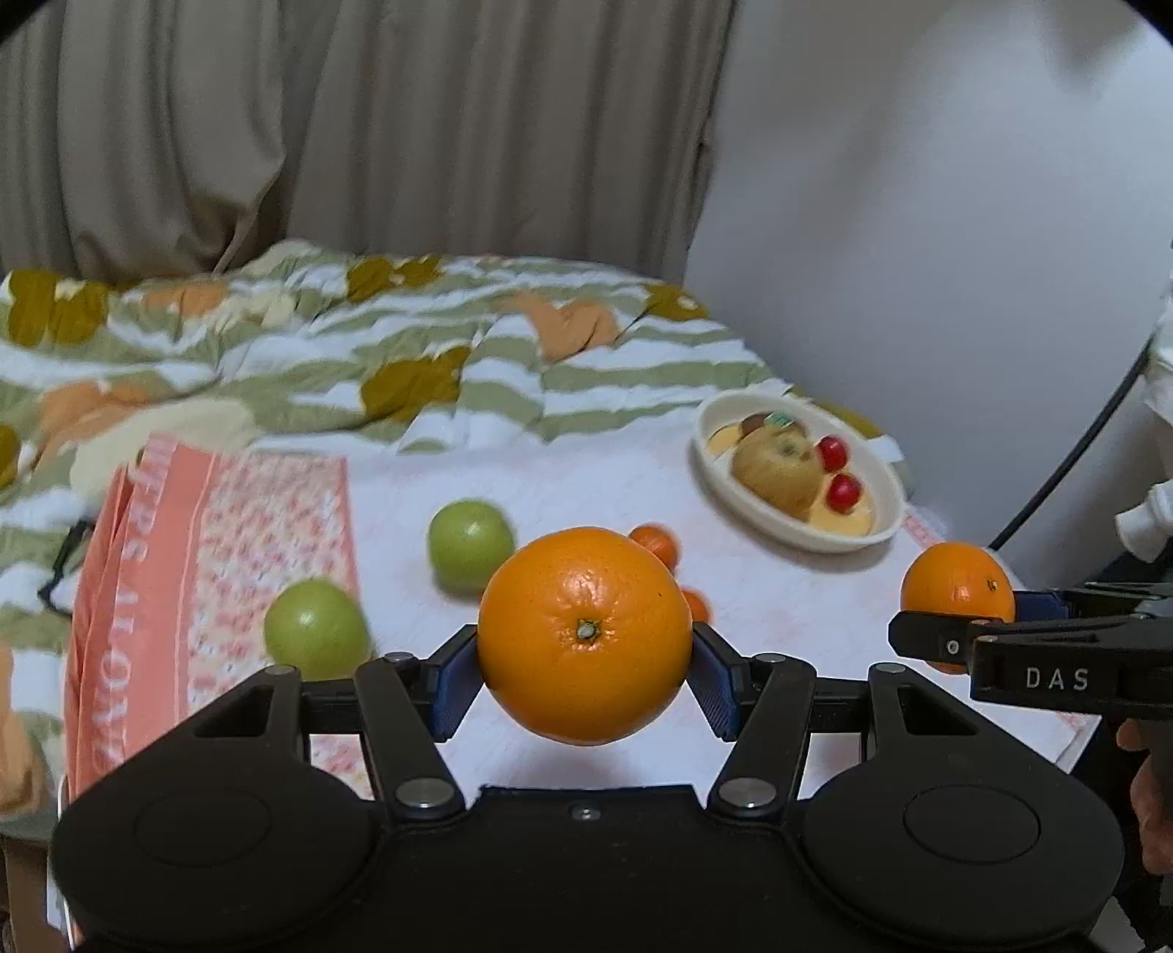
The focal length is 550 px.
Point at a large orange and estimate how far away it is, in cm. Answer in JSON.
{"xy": [584, 627], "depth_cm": 12.1}
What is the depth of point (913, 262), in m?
0.819
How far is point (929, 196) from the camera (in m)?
0.737
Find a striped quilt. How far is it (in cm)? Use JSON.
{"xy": [307, 349], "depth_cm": 76.0}
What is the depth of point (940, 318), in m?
0.800
